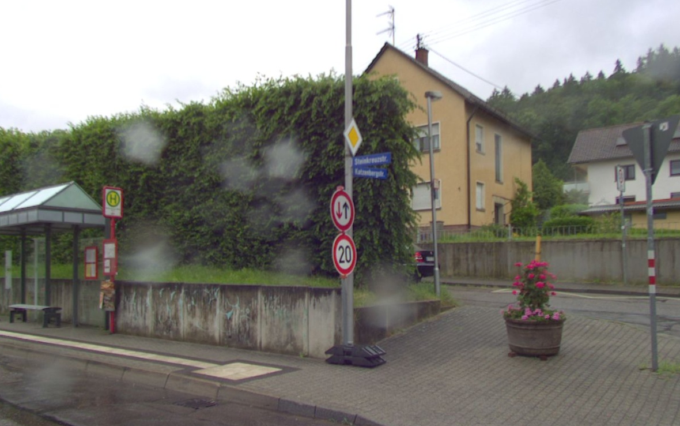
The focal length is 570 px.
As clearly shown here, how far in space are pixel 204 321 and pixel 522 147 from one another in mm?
27715

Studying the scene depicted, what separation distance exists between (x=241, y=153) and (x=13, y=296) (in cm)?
852

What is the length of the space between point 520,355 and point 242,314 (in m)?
4.41

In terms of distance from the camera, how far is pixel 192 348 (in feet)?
31.7

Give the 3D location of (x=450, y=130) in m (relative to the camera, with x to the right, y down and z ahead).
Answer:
(5.17, -3.75, 27.97)

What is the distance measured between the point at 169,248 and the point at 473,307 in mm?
7615

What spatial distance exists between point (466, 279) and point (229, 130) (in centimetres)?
939

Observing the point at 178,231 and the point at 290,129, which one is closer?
the point at 290,129

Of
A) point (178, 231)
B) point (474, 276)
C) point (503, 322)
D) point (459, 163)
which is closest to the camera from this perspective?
point (503, 322)

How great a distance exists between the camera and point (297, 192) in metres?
11.9

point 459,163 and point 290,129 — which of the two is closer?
point 290,129

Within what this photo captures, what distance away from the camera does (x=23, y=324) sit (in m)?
14.0

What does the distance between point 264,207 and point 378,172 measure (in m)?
4.05

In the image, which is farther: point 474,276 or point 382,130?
point 474,276

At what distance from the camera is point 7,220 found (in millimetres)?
11985

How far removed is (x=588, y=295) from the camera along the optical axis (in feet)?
46.5

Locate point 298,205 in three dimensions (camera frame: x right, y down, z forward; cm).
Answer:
(-82, -13, 1125)

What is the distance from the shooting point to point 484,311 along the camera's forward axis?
11071 mm

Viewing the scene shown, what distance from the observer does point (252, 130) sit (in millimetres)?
12214

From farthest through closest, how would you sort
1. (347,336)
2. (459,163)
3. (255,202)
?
(459,163)
(255,202)
(347,336)

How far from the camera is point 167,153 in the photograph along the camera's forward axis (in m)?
14.0

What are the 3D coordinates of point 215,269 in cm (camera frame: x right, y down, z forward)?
(-285, 126, 1294)

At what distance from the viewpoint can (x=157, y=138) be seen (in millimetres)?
13966
